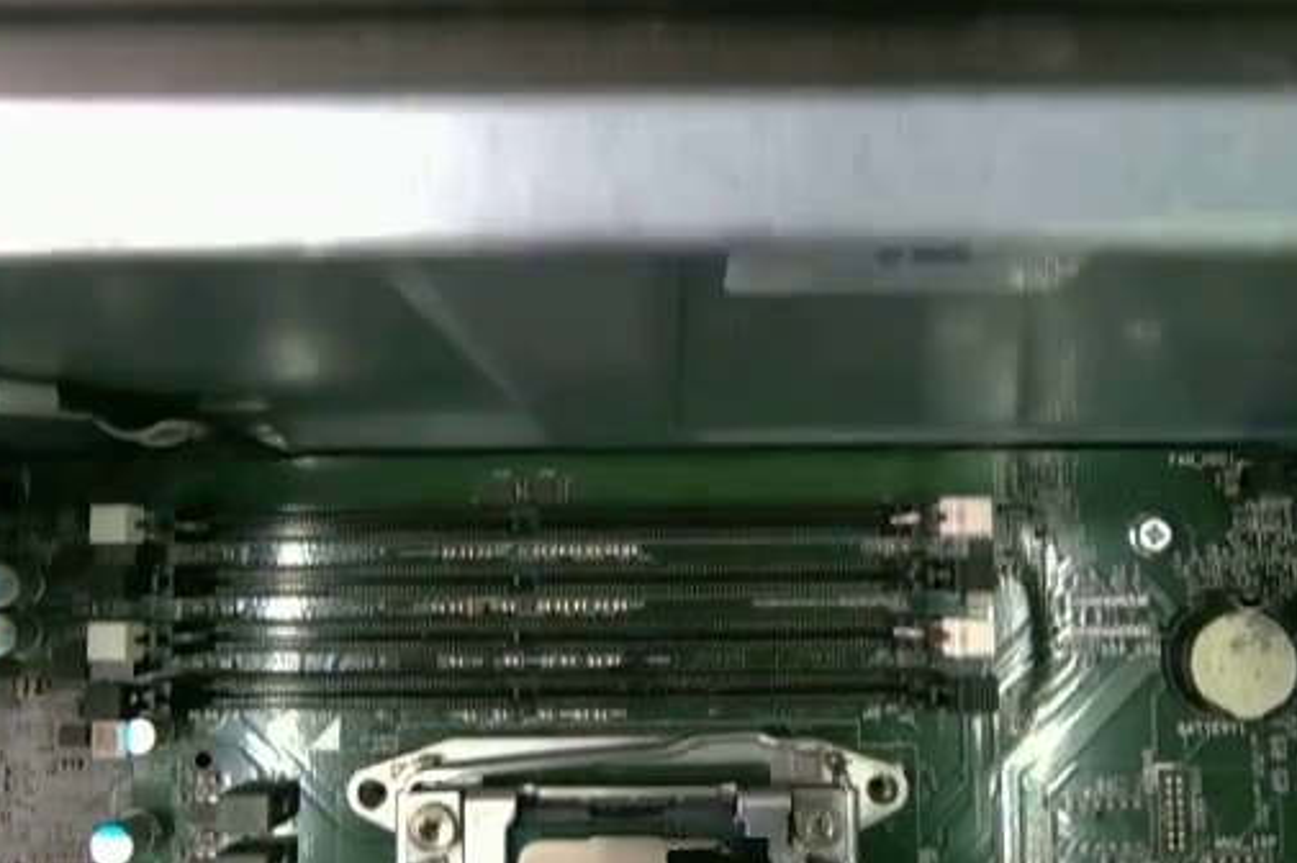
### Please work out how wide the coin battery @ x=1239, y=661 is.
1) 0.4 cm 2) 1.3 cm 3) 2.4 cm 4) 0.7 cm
3

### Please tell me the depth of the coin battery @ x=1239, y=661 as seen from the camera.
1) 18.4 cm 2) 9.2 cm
1

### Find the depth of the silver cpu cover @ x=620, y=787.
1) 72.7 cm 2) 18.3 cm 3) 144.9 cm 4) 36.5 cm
2

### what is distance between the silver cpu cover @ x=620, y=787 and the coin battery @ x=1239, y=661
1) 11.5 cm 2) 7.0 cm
1

